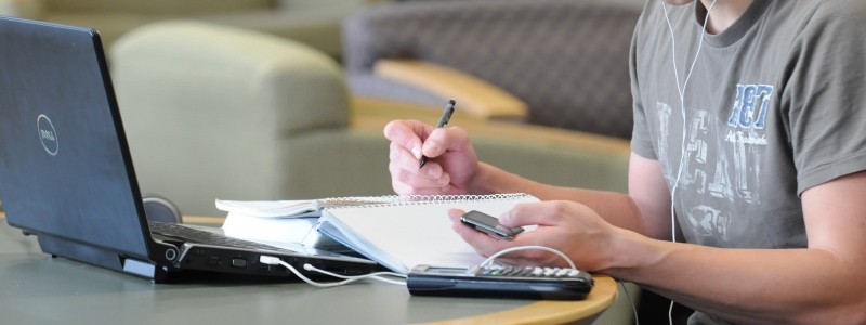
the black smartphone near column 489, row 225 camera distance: 212 centimetres
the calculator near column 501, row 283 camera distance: 207 centimetres
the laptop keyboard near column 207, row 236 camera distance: 225 centimetres
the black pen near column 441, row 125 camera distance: 245 centimetres
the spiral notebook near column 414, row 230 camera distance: 224 centimetres
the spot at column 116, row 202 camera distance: 212 centimetres
